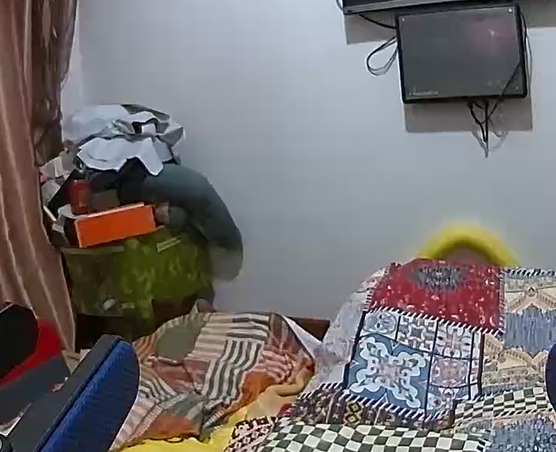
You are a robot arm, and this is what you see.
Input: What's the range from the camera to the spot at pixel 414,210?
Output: Its depth is about 1.609 m.
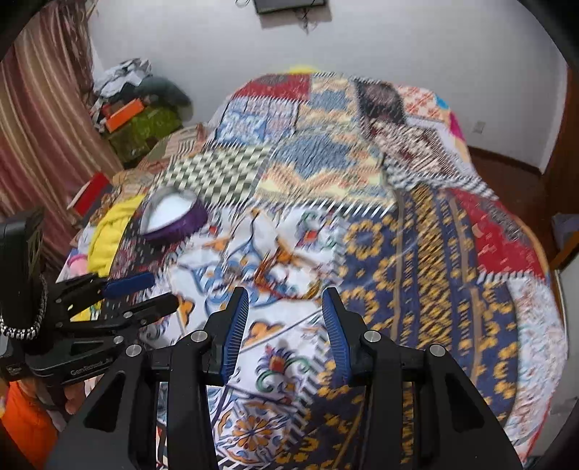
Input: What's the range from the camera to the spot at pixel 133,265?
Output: Its depth is about 0.272 m.
